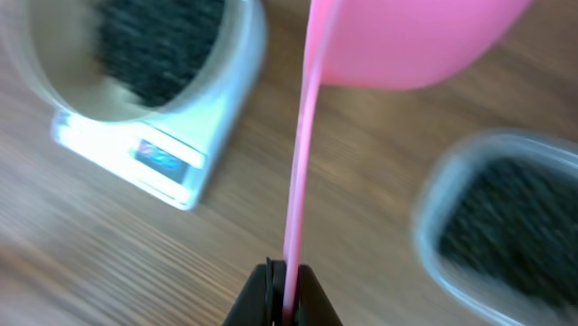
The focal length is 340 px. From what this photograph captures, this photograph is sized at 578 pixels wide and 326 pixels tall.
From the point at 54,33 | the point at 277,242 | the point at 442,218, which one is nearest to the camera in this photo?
the point at 442,218

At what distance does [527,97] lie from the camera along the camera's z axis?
276mm

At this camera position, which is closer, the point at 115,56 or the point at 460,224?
the point at 460,224

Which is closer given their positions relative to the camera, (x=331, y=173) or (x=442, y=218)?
(x=442, y=218)

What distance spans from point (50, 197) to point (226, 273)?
0.692 ft

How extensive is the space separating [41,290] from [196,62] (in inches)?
12.62

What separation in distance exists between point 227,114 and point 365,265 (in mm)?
183

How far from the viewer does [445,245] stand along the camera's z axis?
235 mm

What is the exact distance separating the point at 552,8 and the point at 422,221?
7.94 inches

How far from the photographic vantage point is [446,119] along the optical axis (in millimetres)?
288

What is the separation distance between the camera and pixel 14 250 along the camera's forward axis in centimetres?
37.7

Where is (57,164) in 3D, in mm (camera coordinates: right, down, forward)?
(-246, 1, 357)

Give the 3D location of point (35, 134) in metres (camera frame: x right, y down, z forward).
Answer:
(-0.272, -0.031, 0.359)

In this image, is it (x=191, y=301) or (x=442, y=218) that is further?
(x=191, y=301)

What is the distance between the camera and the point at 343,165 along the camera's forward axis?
0.306 metres

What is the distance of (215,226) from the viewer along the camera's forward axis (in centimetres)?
33.3

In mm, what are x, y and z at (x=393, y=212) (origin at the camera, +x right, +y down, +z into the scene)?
(92, 43, 302)

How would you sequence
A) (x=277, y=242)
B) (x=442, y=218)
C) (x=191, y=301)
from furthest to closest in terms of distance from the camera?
(x=191, y=301) > (x=277, y=242) > (x=442, y=218)

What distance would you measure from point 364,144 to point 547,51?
0.526ft

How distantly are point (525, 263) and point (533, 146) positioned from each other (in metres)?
0.087

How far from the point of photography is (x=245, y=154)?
32.1 cm

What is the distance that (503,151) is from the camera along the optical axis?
21.8 centimetres

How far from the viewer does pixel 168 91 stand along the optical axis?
26.7cm
